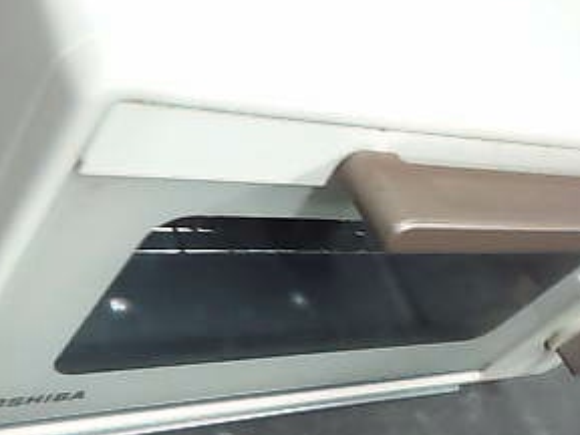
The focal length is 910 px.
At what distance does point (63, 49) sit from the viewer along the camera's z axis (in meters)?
0.191

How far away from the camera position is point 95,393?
1.039 ft

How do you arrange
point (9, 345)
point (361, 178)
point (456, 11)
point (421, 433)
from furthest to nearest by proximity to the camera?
point (421, 433)
point (456, 11)
point (9, 345)
point (361, 178)

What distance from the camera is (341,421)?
0.455 metres

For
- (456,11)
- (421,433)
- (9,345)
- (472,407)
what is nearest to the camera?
(9,345)

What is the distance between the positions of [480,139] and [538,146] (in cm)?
2.8

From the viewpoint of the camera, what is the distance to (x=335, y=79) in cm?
23.1

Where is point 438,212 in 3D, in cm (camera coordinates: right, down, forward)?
(3.9, -0.1, 24.4)

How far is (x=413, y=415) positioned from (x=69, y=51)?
1.136ft

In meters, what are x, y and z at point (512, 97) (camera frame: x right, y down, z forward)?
(0.065, -0.035, 0.281)

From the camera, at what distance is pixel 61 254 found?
0.233 m

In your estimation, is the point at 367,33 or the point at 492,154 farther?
the point at 492,154

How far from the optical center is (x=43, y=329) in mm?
263

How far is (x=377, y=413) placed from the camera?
18.62 inches

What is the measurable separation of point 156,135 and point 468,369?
0.995ft

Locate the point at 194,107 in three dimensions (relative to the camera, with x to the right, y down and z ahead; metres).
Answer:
(-0.021, -0.024, 0.204)

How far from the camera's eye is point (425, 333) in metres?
0.411

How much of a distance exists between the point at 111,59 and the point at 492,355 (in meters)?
0.318

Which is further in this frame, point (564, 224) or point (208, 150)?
point (564, 224)

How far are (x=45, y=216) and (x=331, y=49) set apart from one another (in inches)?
3.31

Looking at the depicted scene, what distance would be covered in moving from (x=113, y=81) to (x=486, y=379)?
13.81 inches

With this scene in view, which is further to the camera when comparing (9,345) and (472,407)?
(472,407)

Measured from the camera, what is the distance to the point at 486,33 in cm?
29.8
